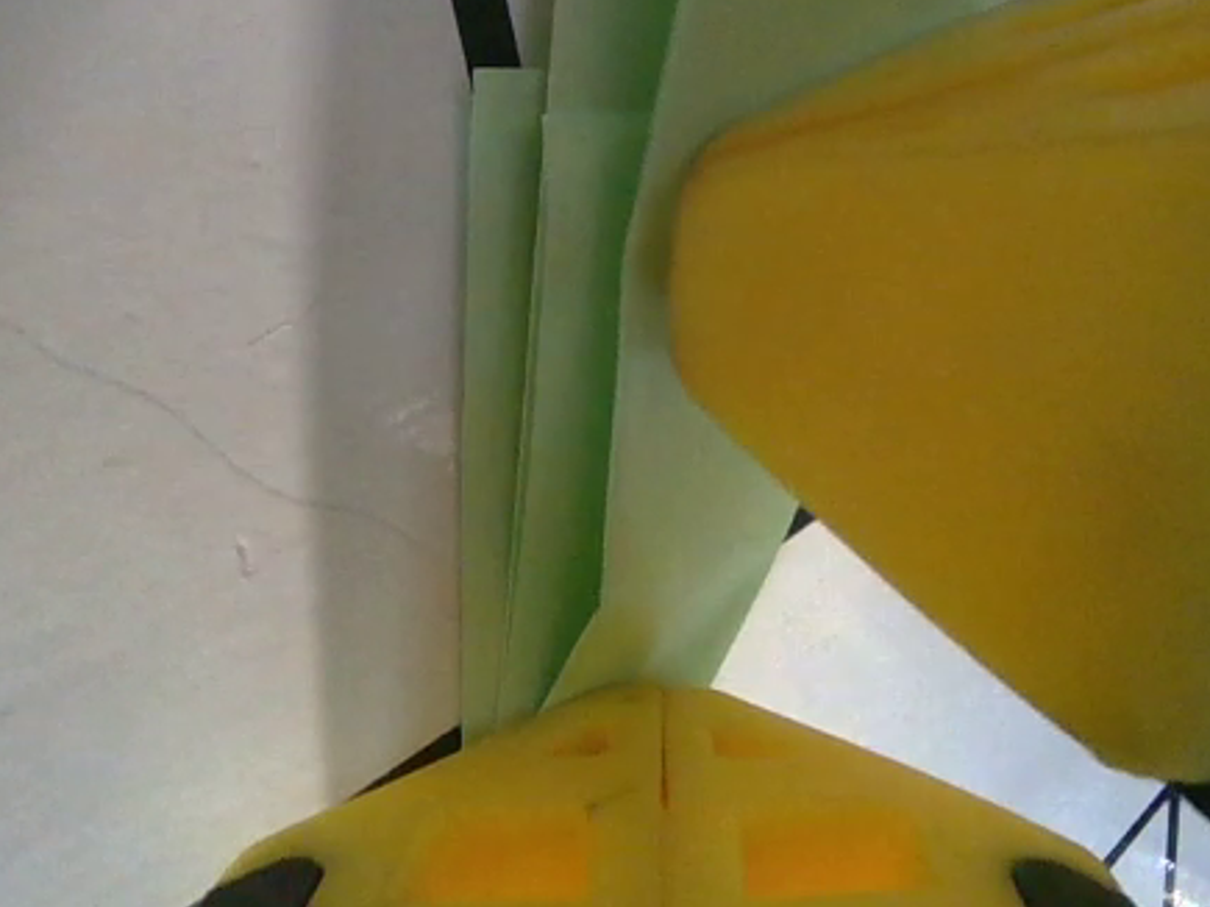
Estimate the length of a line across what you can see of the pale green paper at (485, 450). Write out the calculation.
Actual size ~ 4.8 cm
Endpoints: (469, 732), (508, 71)
Size in the image = sqrt((508 - 469)**2 + (732 - 71)**2) = 662 px
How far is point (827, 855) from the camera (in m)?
0.073
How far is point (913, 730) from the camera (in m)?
0.126
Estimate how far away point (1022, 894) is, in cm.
6.1
